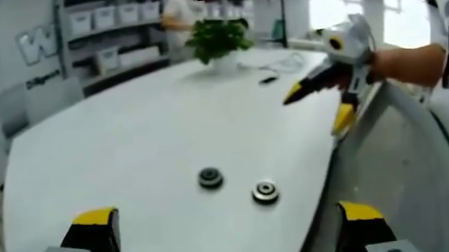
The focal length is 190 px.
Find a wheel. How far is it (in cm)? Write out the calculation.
Location: (211, 179)
Edges: (198, 178), (223, 178)
Size in the image = 223 - 198 = 25 px
Real size ~ 4.1 cm
Depth = focal length * real size / size in the image = 190 * 4.1 / 25 = 31.2 cm
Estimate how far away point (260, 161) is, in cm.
37.0
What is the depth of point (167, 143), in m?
0.451
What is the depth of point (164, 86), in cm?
91.7
